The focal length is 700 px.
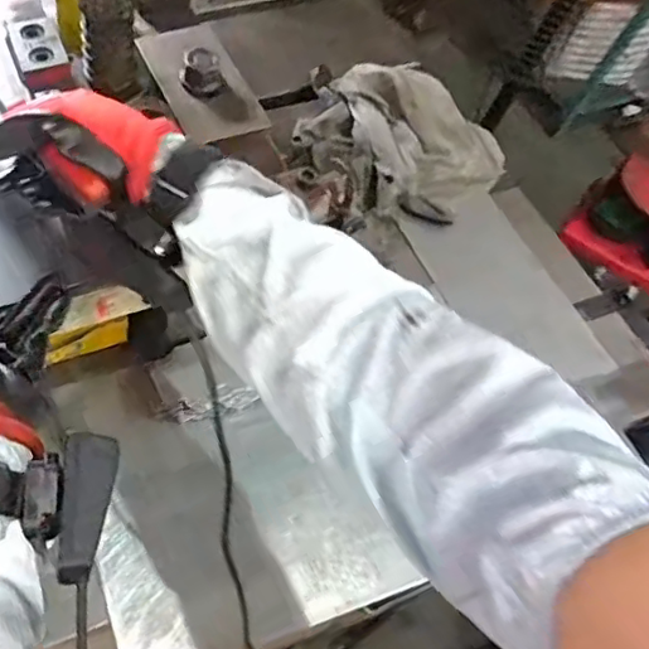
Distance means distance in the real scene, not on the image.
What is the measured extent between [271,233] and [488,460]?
0.146 m

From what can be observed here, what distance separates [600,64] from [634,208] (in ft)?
4.651

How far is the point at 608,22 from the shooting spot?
2.280 m

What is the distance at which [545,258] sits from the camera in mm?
842

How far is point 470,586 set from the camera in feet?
0.963

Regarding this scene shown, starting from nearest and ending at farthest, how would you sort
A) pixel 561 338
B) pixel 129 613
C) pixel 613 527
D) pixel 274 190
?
1. pixel 613 527
2. pixel 274 190
3. pixel 129 613
4. pixel 561 338

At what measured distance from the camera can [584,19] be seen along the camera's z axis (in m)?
2.345

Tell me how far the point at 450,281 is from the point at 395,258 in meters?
0.062

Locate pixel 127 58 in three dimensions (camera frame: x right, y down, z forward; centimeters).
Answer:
(-16.5, -22.2, 55.7)

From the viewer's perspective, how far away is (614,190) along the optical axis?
120.8 centimetres

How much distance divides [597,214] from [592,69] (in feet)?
4.601

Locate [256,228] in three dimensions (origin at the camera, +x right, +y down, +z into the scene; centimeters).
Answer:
(-3.7, -5.0, 35.8)

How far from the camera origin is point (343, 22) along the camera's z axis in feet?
3.269

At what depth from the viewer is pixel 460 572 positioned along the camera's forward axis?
295 mm

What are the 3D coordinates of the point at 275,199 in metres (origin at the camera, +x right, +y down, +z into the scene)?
(-0.029, -0.068, 0.378)

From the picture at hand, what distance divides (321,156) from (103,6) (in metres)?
0.359

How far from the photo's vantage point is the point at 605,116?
8.459ft

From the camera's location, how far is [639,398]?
771 millimetres

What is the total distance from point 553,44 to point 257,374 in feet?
7.965

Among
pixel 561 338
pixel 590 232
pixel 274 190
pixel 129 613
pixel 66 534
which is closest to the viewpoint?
pixel 66 534

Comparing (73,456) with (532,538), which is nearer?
(532,538)

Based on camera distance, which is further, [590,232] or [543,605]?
[590,232]

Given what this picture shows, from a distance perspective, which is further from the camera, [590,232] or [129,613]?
[590,232]
